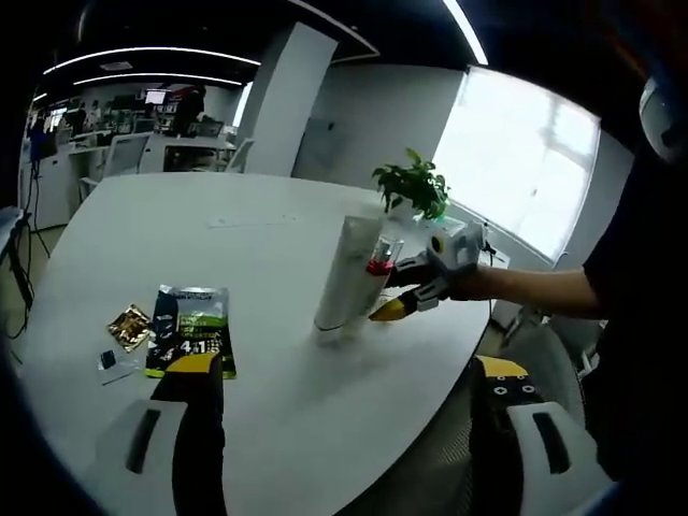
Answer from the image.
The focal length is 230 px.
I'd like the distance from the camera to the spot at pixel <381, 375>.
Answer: 0.288 metres from the camera.
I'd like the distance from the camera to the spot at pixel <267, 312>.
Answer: 0.324 metres from the camera.
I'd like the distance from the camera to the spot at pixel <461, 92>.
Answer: 1.969 metres from the camera.
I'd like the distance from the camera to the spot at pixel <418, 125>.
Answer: 2.408 metres from the camera.
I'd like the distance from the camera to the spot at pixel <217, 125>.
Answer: 2.698 metres from the camera.
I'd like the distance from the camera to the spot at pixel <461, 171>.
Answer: 2.210 metres from the camera.
